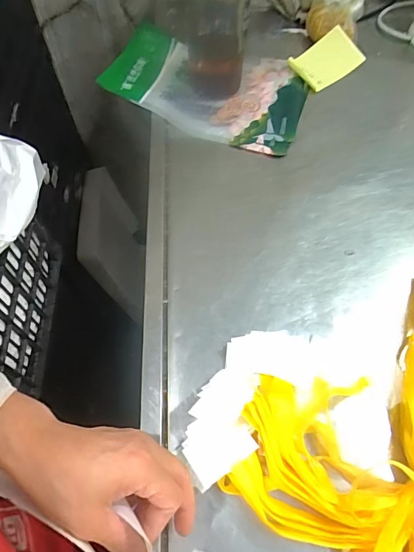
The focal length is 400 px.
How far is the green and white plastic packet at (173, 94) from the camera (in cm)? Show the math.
Edges: (109, 64), (301, 115)
Physical size ≈ 31.6 cm
Size in the image = √((301 - 109)² + (115 - 64)²) = 199 px
Depth = focal length · physical size / size in the image = 400 · 31.6 / 199 = 63.5 cm
